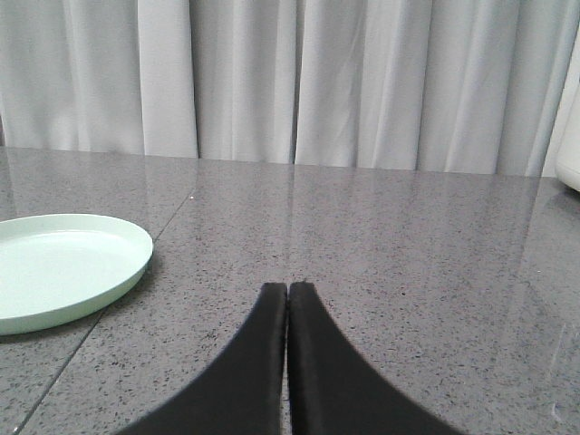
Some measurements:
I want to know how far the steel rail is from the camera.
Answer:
Not in frame
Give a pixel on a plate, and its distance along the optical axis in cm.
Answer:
(x=63, y=266), 32.0 centimeters
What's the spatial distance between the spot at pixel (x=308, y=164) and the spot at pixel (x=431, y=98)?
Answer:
~24.7 centimeters
